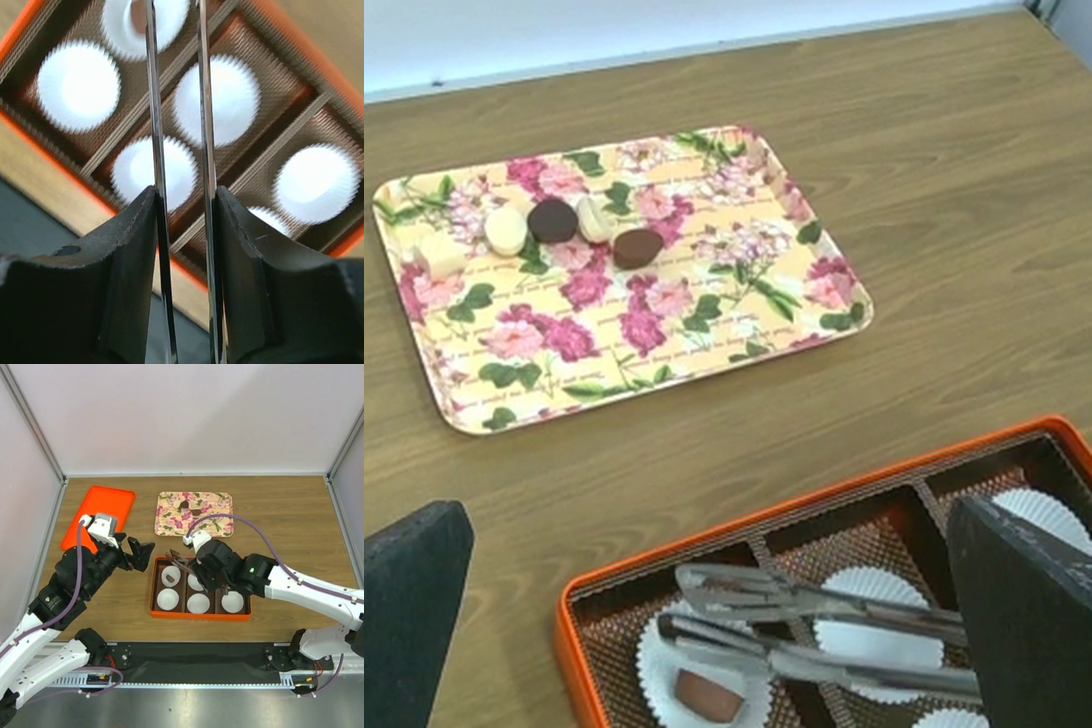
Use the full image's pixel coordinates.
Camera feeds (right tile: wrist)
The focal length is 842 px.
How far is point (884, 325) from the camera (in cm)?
58.9
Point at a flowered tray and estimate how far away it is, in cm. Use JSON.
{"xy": [730, 319], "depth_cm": 56.2}
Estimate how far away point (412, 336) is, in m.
0.511
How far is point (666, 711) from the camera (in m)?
0.401
